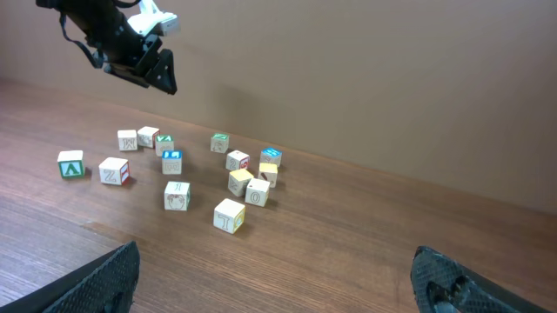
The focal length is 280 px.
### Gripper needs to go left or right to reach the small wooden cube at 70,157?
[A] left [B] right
[A] left

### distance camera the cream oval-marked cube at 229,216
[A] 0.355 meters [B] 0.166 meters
[A] 0.355 meters

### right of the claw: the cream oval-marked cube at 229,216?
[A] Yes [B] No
[B] No

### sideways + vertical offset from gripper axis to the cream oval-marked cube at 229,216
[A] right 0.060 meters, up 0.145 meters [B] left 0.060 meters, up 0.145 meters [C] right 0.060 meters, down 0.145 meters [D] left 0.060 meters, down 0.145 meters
[D] left 0.060 meters, down 0.145 meters

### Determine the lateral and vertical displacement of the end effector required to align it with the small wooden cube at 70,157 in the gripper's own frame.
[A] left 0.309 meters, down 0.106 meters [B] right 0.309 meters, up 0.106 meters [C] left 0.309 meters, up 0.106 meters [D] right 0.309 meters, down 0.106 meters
[A] left 0.309 meters, down 0.106 meters

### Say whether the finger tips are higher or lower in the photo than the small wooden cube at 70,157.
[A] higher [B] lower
[B] lower

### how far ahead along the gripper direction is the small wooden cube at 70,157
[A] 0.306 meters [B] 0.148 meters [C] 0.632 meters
[A] 0.306 meters

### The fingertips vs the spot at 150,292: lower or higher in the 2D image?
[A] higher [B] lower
[A] higher

